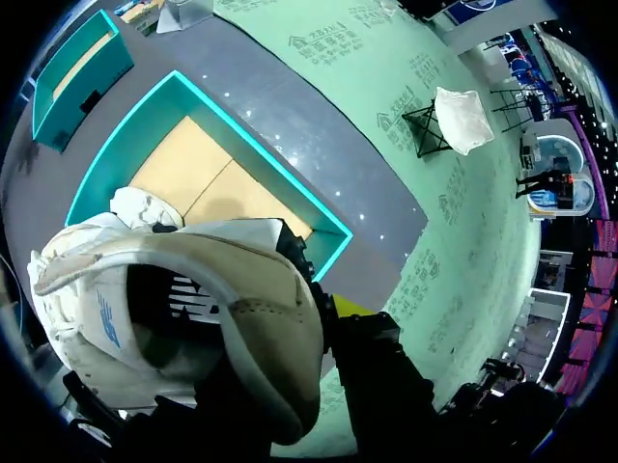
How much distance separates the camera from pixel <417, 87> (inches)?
about 64.5 in
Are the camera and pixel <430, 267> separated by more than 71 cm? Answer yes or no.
yes
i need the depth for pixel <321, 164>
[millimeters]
about 1269 mm
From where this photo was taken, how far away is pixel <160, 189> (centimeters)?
about 30.2 cm
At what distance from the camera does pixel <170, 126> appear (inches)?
about 11.3 in
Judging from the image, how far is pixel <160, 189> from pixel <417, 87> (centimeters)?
about 238.3 cm
